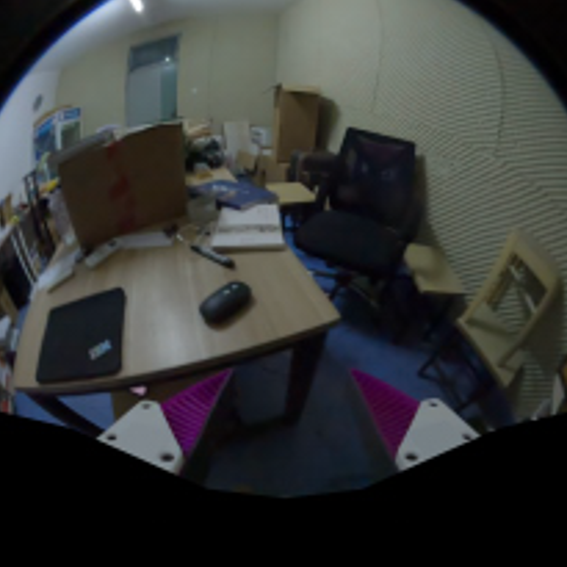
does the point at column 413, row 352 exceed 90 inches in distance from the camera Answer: No.
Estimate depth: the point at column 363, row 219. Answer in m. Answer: ~1.298 metres.
